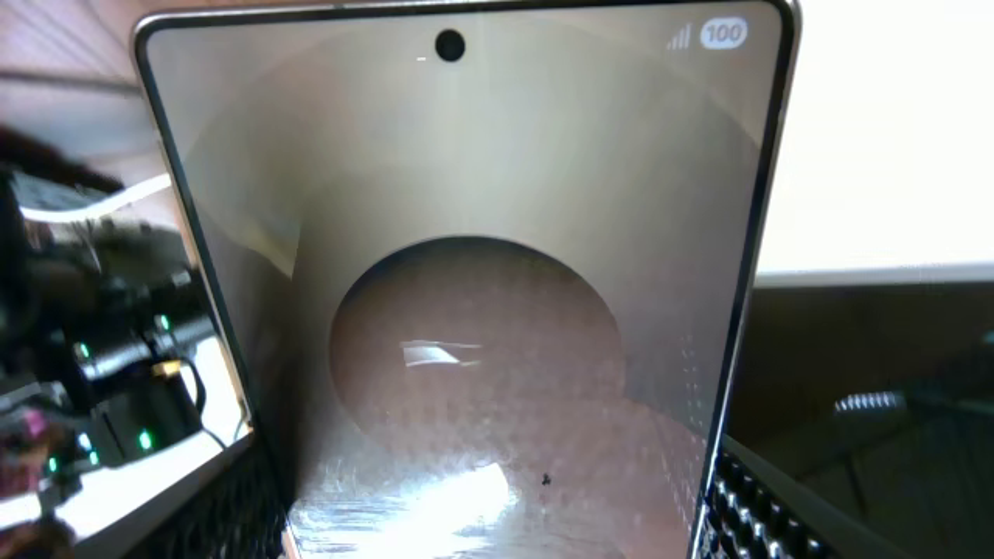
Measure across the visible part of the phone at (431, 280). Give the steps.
Real span: about 8.3 cm
Edge pixels: (208, 282), (750, 279)
Apparent span = sqrt((750 - 208)^2 + (282 - 279)^2) = 542 px
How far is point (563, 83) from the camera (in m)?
0.064
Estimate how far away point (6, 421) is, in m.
0.367
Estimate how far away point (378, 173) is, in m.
0.070
